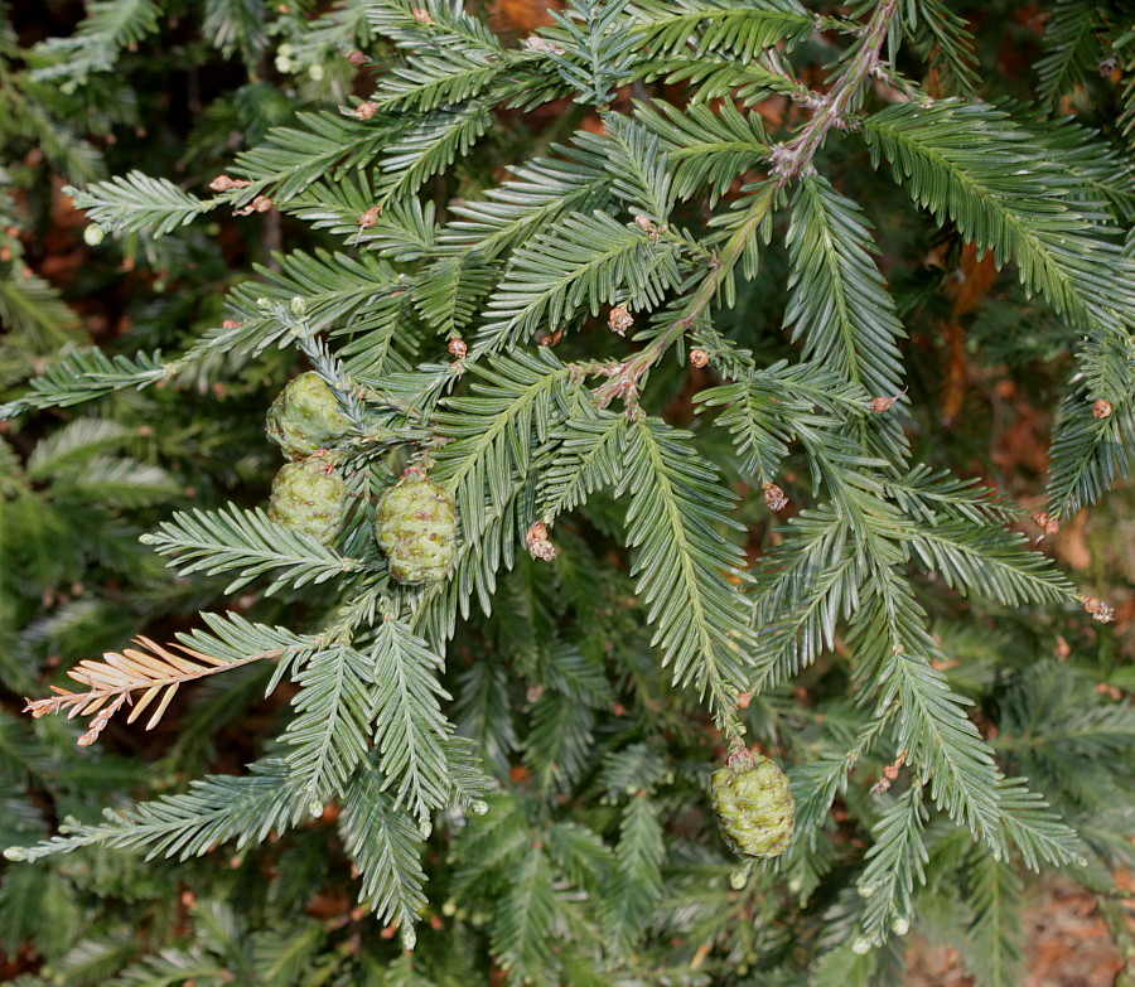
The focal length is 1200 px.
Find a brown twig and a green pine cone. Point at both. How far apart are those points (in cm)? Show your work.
Brown twig: at (130, 681), depth: about 25.6 cm
Green pine cone: at (416, 528), depth: about 25.0 cm
Gap in the image plane: about 7.0 cm
Depth gap = 25.6 - 25.0 = 0.6 cm
Straight-line distance = sqrt(gap in the image plane^2 + depth gap^2) = sqrt(7.0^2 + 0.6^2) = 7.0 cm
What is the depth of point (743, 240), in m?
0.30
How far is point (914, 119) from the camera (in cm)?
28.6
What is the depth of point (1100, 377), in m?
0.28
